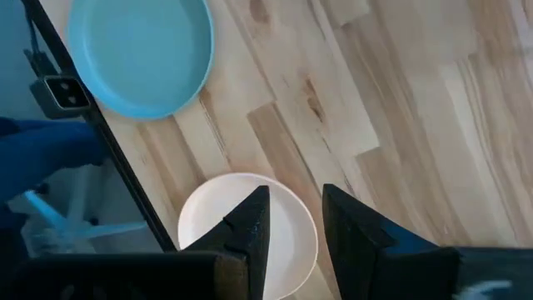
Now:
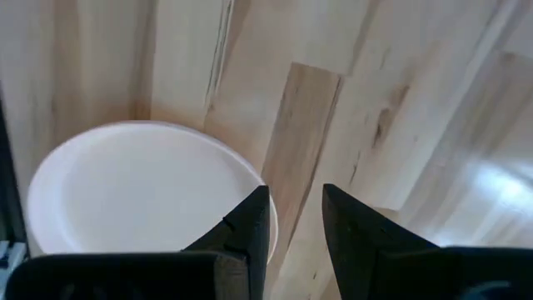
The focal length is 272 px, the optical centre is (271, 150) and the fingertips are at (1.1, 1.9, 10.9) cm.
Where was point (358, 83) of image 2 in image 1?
[282, 99]
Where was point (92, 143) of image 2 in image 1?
[196, 204]
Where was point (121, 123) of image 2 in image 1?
[197, 188]
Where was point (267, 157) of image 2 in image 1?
[272, 166]
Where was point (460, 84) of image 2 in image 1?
[336, 56]
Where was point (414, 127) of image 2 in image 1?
[335, 95]
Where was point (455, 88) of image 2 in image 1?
[335, 60]
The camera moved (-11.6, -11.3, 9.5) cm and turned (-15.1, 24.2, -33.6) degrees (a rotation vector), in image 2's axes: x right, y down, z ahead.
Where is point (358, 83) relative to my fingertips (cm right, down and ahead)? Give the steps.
Match in image 1: (282, 99)
Lens distortion: small
With the camera's turn undone = (282, 99) rotated by (15.1, -24.2, 33.6) degrees = (219, -1)
Parallax in x = 219 - 358 = -139 px
Pixels from centre = 219 - 271 = -52 px
Depth = (focal length * move right - pixels from centre * move ahead) / parallax = (272 * (-11.6) - (-52) * 9.5) / (-139) = (-3155.2 - (-494)) / (-139) = -2661.2 / (-139) = 19.1 cm
Right of the camera = (x - centre x) * depth / focal length = (358 - 271) * 19.1 / 272 = 6.1 cm
Down from the camera = (y - centre y) * depth / focal length = (83 - 150) * 19.1 / 272 = -4.7 cm
Offset = (right, down, depth) - fingertips = (6.1, -4.7, 19.1) - (1.1, 1.9, 10.9) = (5.0, -6.6, 8.2) cm
Between the fingers? no
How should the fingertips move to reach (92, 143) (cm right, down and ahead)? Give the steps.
Match in image 1: (196, 204)
Lens distortion: small
With the camera's turn undone = (196, 204) rotated by (15.1, -24.2, 33.6) degrees = (51, 36)
Parallax in y = 36 - 143 = -107 px
Pixels from centre = 36 - 150 = -114 px
Depth = (focal length * move down - pixels from centre * move ahead) / parallax = (272 * (-11.3) - (-114) * 9.5) / (-107) = (-3073.6 - (-1083)) / (-107) = -1990.6 / (-107) = 18.6 cm
Right of the camera ~ -12.4 cm
Down from the camera ~ -0.5 cm
Offset = (right, down, depth) - fingertips = (-12.4, -0.5, 18.6) - (1.1, 1.9, 10.9) = (-13.5, -2.4, 7.7) cm
Between the fingers? no
